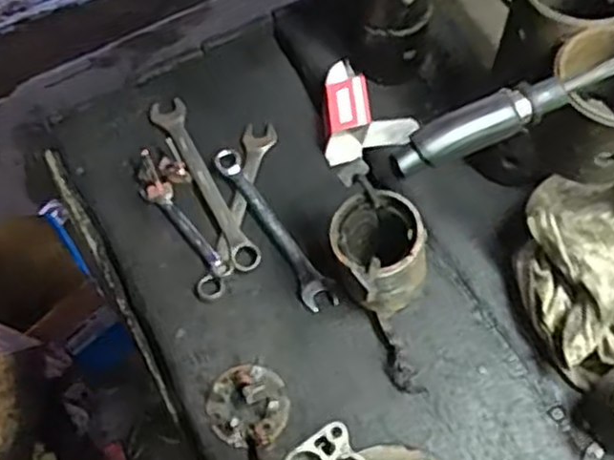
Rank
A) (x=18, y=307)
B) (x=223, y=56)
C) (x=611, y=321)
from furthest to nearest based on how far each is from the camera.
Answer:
(x=18, y=307) → (x=223, y=56) → (x=611, y=321)

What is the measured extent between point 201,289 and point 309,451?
269 millimetres

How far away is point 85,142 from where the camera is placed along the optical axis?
2.663 feet

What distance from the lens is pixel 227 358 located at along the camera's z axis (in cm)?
67.9

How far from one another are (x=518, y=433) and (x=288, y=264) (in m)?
0.259

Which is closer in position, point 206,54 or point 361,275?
point 361,275

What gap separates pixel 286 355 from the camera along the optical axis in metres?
0.674

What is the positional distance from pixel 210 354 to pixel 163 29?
1554mm

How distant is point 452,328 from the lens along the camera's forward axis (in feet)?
2.208

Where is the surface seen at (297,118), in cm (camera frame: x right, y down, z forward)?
(-1.0, -12.1, 78.8)

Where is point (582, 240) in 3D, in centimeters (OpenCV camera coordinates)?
(22.1, 0.9, 58.6)

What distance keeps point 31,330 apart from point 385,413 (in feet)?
3.367

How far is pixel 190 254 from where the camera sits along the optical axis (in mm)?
744

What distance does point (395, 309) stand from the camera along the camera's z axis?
26.06 inches

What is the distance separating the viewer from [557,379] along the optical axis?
25.38 inches

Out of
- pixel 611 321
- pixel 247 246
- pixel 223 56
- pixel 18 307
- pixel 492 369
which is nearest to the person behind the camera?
pixel 611 321

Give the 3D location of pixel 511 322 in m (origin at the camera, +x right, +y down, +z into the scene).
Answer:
(0.188, 0.085, 0.671)

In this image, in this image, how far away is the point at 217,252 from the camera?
28.30 inches

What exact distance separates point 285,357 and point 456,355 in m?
0.157

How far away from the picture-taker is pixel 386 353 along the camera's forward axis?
67.0cm

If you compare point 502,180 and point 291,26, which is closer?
point 502,180

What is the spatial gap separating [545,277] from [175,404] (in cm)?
35.7

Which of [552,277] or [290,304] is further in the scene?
[290,304]
